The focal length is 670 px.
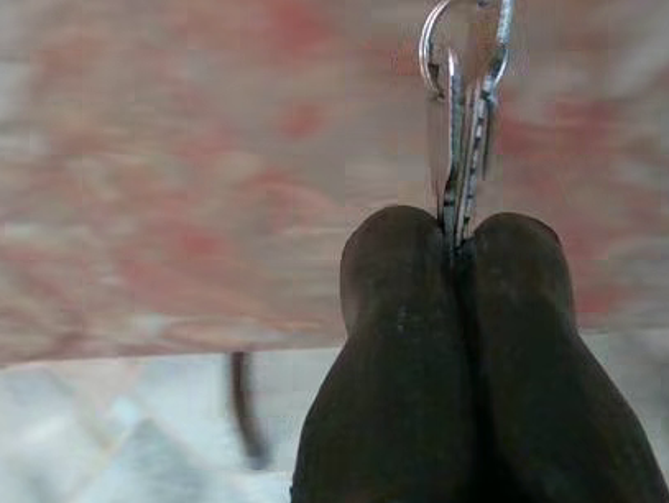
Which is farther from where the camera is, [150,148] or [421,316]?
[150,148]

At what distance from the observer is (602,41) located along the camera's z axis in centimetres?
24.3

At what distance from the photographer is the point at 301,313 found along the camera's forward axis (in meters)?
0.468

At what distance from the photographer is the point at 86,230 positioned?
382 mm

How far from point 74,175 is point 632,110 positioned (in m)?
0.263

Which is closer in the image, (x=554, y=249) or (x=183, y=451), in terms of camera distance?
(x=554, y=249)

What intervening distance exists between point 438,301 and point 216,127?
242mm

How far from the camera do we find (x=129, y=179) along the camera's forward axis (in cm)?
33.6

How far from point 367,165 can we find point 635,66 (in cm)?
12.7

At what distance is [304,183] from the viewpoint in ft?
1.090

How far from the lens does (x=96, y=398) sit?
2.661 feet

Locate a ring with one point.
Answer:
(467, 68)

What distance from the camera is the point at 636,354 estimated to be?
2.362ft

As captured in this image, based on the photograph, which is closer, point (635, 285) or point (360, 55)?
point (360, 55)

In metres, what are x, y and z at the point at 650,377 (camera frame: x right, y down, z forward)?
(0.350, 0.140, 0.708)

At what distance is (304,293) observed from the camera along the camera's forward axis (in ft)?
1.450

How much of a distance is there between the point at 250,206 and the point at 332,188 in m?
0.047

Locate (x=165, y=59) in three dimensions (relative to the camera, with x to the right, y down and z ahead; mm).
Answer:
(-66, -75, 265)
